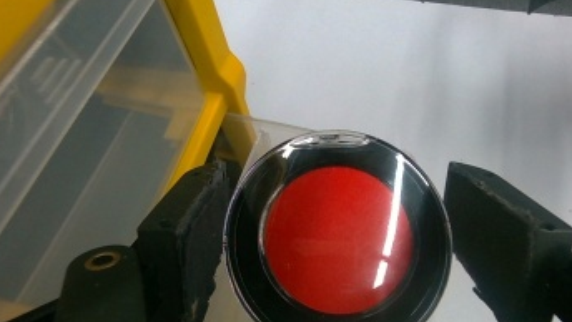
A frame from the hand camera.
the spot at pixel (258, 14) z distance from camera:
380 millimetres
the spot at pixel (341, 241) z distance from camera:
80 millimetres
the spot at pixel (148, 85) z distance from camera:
142 millimetres
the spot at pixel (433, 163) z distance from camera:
276 millimetres
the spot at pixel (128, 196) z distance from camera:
139 millimetres
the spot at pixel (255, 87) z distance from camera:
336 millimetres
